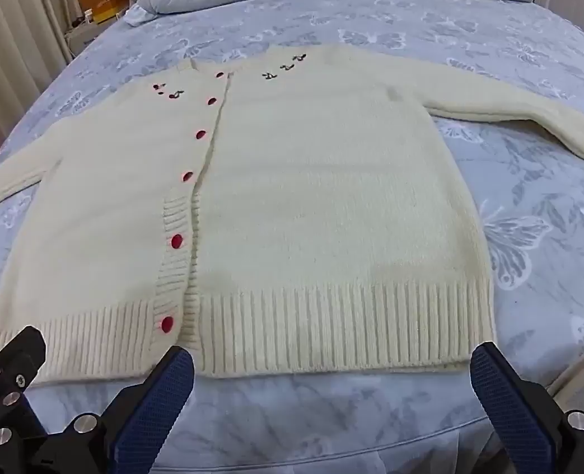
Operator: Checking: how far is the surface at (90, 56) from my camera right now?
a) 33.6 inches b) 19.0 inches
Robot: a
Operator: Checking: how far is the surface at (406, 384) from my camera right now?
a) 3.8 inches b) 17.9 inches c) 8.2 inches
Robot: c
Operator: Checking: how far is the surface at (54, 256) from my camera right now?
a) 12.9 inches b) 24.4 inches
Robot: a
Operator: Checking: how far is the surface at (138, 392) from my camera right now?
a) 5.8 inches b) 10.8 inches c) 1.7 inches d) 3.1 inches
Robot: d
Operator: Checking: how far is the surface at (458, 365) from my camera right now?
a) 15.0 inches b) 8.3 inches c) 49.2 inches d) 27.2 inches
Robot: b
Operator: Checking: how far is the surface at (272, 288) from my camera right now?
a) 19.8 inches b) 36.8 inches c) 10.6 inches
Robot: c
